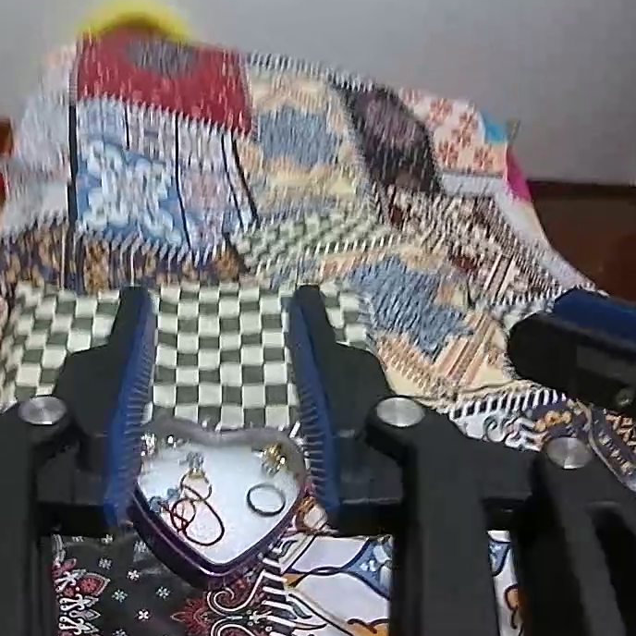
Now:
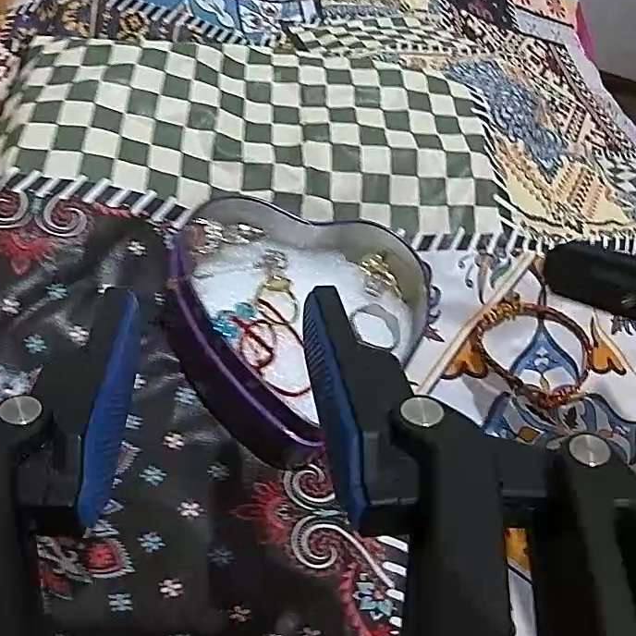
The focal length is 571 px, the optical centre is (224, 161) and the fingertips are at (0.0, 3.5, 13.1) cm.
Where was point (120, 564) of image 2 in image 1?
out of view
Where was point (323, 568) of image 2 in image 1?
out of view
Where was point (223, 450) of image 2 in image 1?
[164, 580]
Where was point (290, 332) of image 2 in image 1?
[205, 505]
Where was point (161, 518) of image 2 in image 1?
[125, 621]
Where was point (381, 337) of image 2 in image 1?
[271, 505]
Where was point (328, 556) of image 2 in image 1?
out of view
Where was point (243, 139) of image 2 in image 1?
[176, 366]
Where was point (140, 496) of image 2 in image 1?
[111, 609]
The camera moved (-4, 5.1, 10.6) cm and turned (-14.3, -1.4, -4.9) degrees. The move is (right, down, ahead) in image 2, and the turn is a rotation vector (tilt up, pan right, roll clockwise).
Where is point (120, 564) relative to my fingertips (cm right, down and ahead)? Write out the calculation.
Same point in image 1: out of view, so can't triangulate
Estimated depth ≈ 14.2 cm
Right of the camera ≈ -3.2 cm
Down from the camera ≈ 12.5 cm
Offset = (right, down, depth) - fingertips = (-3.2, 12.5, 14.2) - (0.0, 3.5, 13.1) = (-3.2, 9.0, 1.1) cm
Between the fingers? no
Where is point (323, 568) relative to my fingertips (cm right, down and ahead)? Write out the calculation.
Same point in image 1: out of view, so can't triangulate
Estimated depth ≈ 14.4 cm
Right of the camera ≈ 3.1 cm
Down from the camera ≈ 12.9 cm
Offset = (right, down, depth) - fingertips = (3.1, 12.9, 14.4) - (0.0, 3.5, 13.1) = (3.1, 9.4, 1.3) cm
Between the fingers? no
